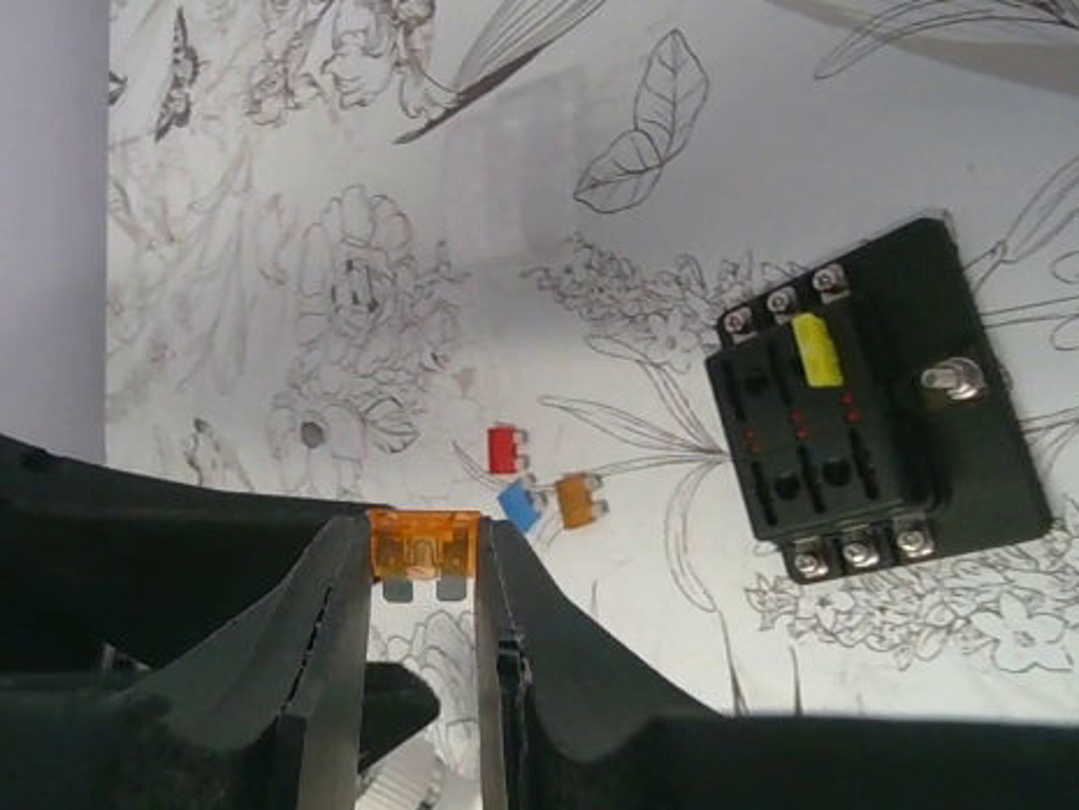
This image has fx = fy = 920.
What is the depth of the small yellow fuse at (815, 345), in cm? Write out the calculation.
Real size ~ 1.9 cm
Endpoints: (807, 314), (827, 386)
Size in pixels = sqrt((827 - 807)**2 + (386 - 314)**2) = 75 px
Distance = focal length * real size / size in pixels = 920 * 1.9 / 75 = 23.3 cm
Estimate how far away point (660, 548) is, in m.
0.311
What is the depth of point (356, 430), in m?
0.455
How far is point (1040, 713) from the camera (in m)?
0.221
